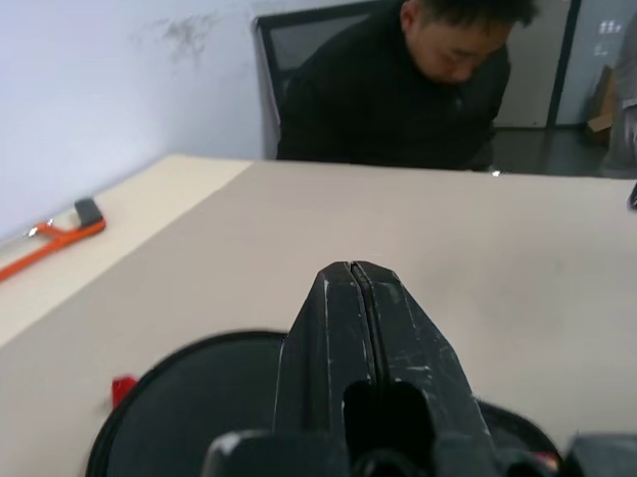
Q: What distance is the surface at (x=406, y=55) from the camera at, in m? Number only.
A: 0.707
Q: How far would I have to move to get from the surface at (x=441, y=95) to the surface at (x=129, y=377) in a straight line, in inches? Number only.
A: 26.7
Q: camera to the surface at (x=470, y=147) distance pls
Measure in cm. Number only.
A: 81.3
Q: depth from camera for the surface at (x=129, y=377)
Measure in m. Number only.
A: 0.292
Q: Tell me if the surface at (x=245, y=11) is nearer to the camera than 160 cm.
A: Yes
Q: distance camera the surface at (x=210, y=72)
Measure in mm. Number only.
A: 957
